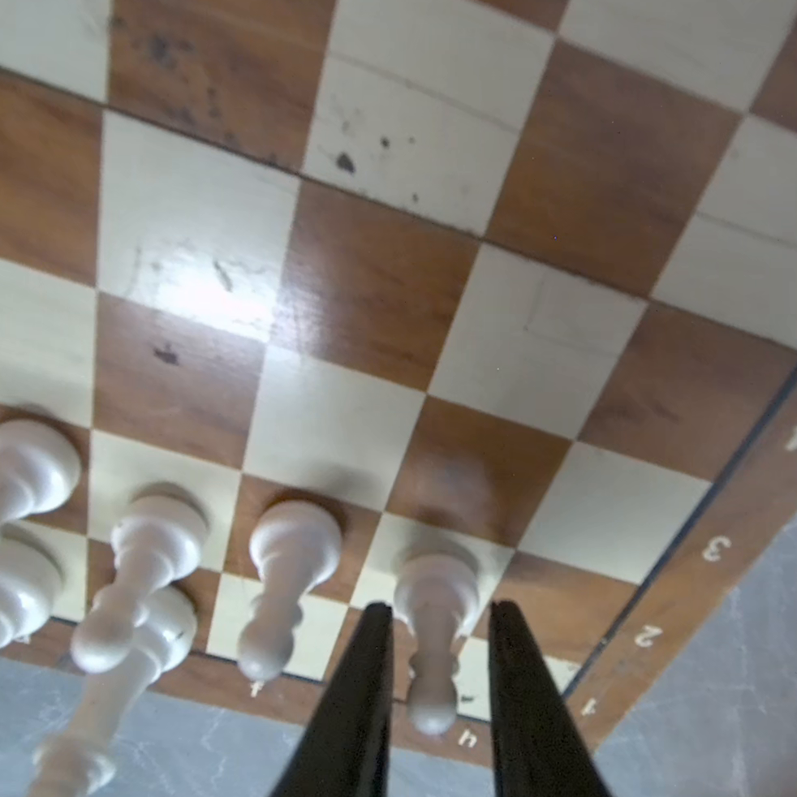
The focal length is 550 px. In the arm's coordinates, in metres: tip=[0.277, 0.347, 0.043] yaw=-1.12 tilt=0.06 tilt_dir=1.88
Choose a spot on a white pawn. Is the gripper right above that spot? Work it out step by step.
White pawn: at (439, 580)
Where the gripper would land: (434, 631)
Gap right in the picture ≈ 0.000 m
Gap up in the picture ≈ 0.003 m
Picture right, in the arm's axes = (cos(yaw), sin(yaw)) = (cos(-1.12), sin(-1.12)) = (0.436, -0.900)
Picture up, in the arm's axes = (-sin(yaw), cos(yaw)) = (0.900, 0.436)
Move = gap right * picture right + gap up * picture up = 0.000 * (0.436, -0.900) + 0.003 * (0.900, 0.436) = (0.003, 0.001) m
Goal = tip + move = (0.277, 0.347) + (0.003, 0.001) = (0.280, 0.348) m
Distance to move = sqrt(0.003^2 + 0.001^2) = 0.003 m
Lined up (within 0.02 m)? 0.003 < 0.02, so yes
